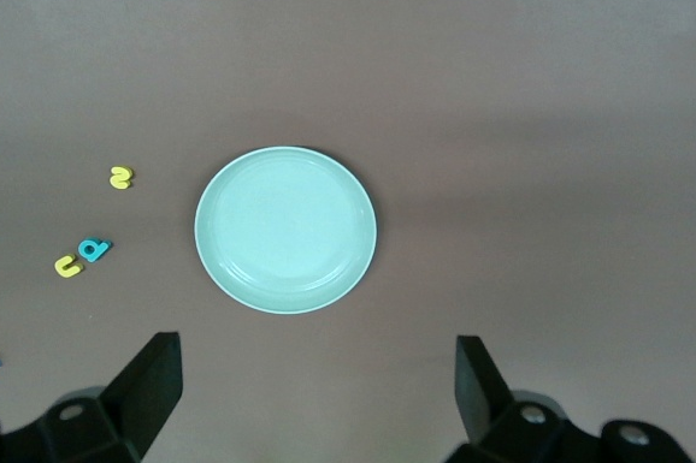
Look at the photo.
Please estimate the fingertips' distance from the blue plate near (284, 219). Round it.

The blue plate is located 37 cm from the end effector's fingertips.

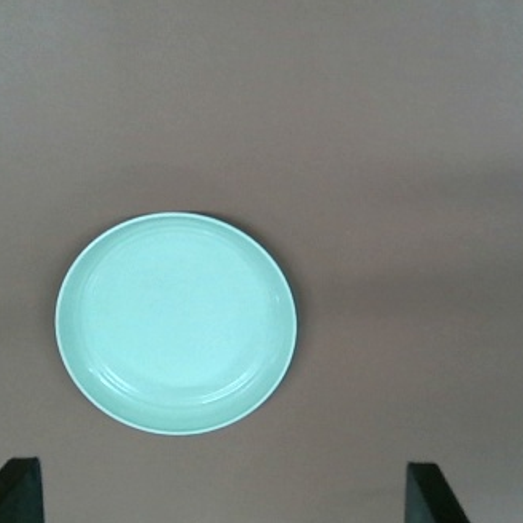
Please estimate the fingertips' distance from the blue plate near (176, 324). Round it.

The blue plate is located 38 cm from the end effector's fingertips.

